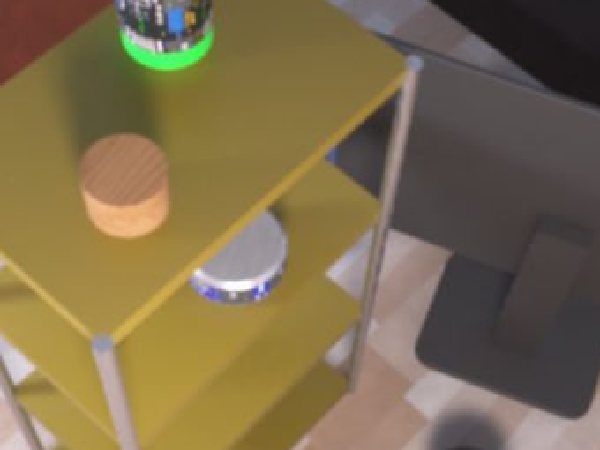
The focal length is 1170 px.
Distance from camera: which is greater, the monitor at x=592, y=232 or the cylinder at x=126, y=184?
the monitor

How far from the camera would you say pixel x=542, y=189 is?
1.15 m

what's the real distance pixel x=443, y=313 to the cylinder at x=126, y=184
0.74 m

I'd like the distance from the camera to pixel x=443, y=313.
1.42 m

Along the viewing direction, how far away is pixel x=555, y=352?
1.39 m

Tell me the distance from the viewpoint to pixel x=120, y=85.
0.83 m

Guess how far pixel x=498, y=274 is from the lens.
1.45 m

